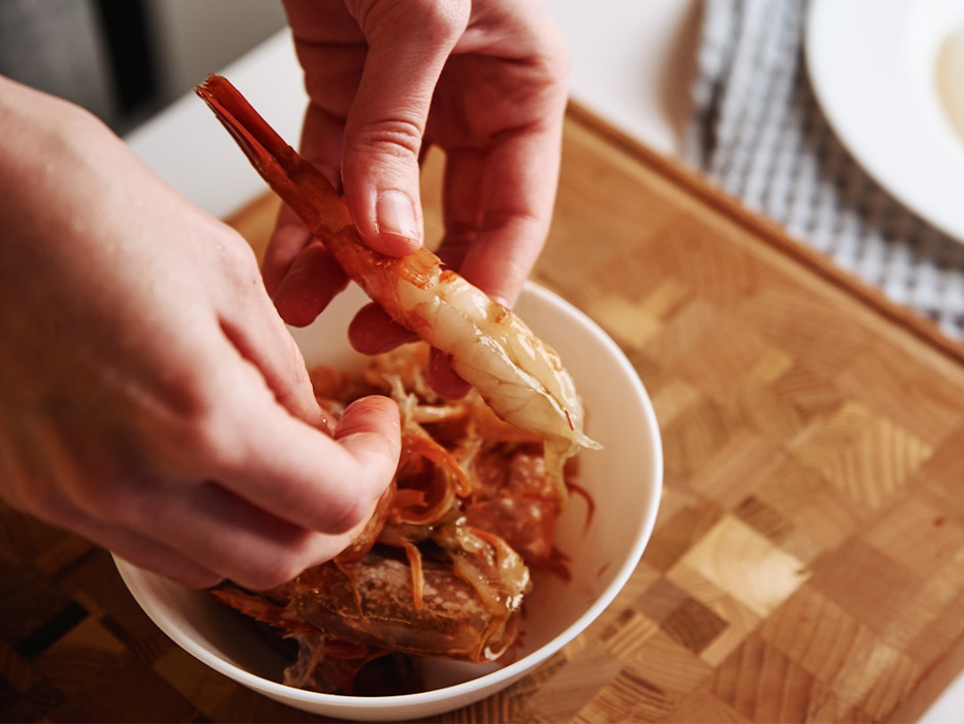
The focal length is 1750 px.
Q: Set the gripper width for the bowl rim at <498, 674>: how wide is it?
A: The bowl rim at <498, 674>: about 136 millimeters.
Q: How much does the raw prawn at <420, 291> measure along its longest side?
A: around 161 millimeters
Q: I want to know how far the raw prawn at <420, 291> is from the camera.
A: About 526 millimeters.
